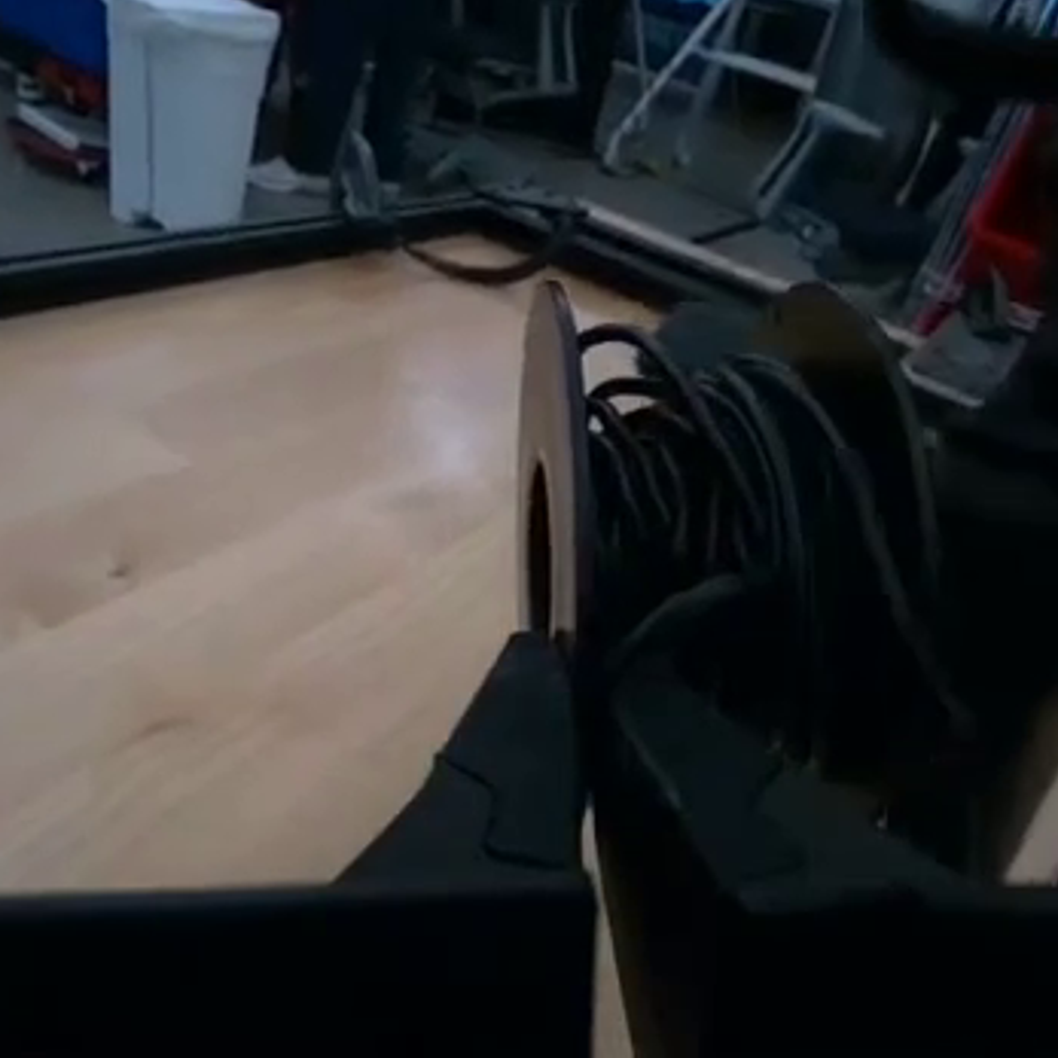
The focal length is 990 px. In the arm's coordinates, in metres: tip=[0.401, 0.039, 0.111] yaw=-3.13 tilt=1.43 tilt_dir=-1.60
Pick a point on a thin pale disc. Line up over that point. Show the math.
Thin pale disc: at (553, 461)
Where the gripper would land: (595, 691)
Gap right in the image ≈ -0.010 m
Gap up in the image ≈ 0.016 m
Image right, in the arm's axes = (cos(yaw), sin(yaw)) = (cos(-3.13), sin(-3.13)) = (-1.000, -0.012)
Image up, in the arm's axes = (-sin(yaw), cos(yaw)) = (0.012, -1.000)
Move = gap right * image right + gap up * image up = -0.010 * (-1.000, -0.012) + 0.016 * (0.012, -1.000) = (0.010, -0.016) m
Target = tip + move = (0.401, 0.039) + (0.010, -0.016) = (0.411, 0.023) m
Length of the move = sqrt(0.010^2 + (-0.016)^2) = 0.019 m
Already lined up (within 0.02 m)? 0.019 < 0.02, so yes
